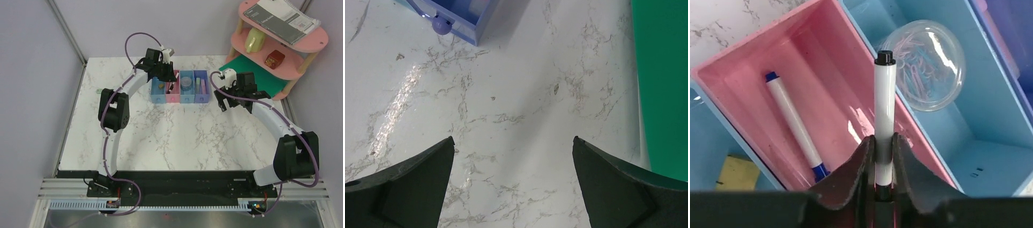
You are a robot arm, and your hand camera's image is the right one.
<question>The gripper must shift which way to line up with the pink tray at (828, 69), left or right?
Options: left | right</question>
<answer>left</answer>
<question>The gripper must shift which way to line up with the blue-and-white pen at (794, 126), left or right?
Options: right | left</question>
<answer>left</answer>
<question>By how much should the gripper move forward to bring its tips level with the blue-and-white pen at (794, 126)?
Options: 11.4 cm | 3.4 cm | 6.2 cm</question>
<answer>3.4 cm</answer>
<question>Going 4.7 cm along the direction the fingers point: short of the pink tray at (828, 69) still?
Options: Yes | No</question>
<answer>Yes</answer>
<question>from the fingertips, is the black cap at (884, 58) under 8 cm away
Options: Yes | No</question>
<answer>Yes</answer>
